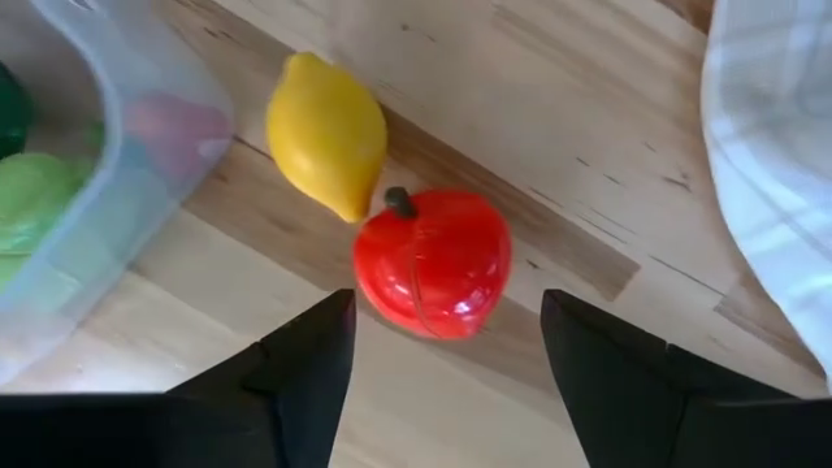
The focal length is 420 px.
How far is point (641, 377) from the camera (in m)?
0.07
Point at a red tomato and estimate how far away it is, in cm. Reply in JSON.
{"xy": [432, 254], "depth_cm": 14.6}
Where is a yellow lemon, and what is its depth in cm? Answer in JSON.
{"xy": [325, 117], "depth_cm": 14.4}
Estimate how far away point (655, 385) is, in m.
0.06
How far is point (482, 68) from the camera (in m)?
0.17
